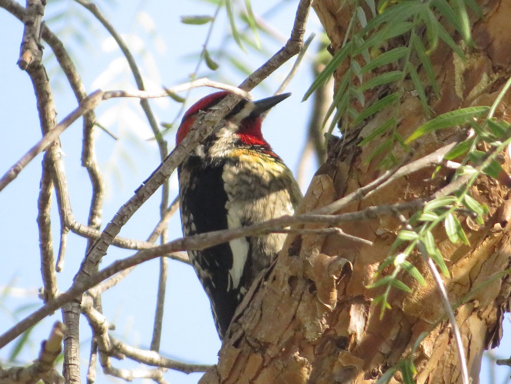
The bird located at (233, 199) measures 2.9 in across.
